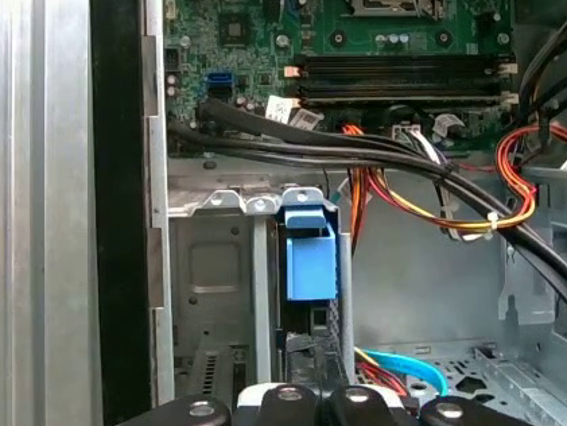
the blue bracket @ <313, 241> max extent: 4.0 centimetres
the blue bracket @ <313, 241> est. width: 2.1 centimetres
